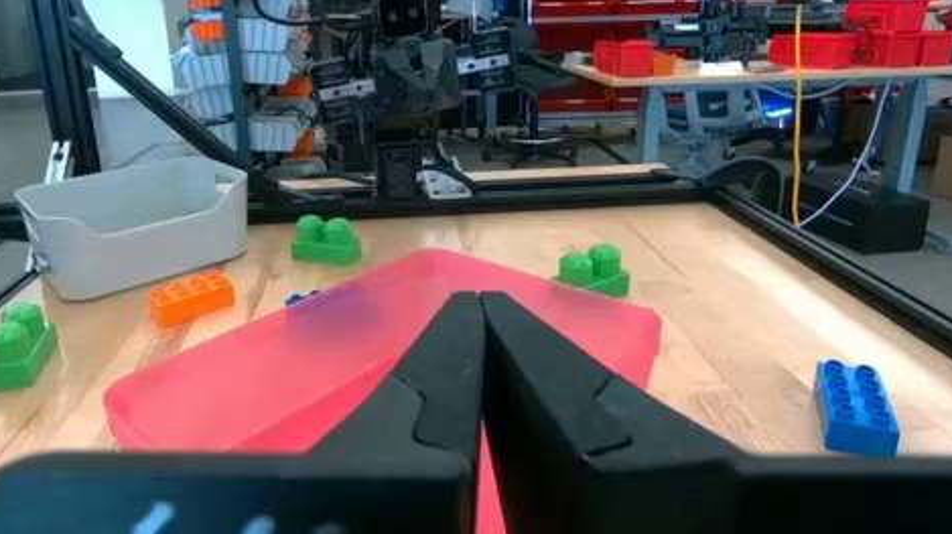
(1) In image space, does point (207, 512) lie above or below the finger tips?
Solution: In the 2D image, point (207, 512) is below the finger tips.
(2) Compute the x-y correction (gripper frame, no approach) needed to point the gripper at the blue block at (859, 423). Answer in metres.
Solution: Aligning the claw with the blue block at (859, 423) in the tool frame takes 0.23 m right and 0.18 m down.
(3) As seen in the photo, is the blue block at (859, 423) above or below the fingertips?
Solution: The blue block at (859, 423) appears below the fingertips in the photo.
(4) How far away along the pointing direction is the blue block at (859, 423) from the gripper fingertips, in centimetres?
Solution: Counting only the direction the gripper points, the blue block at (859, 423) is ahead of the jaw tips by 19 cm.
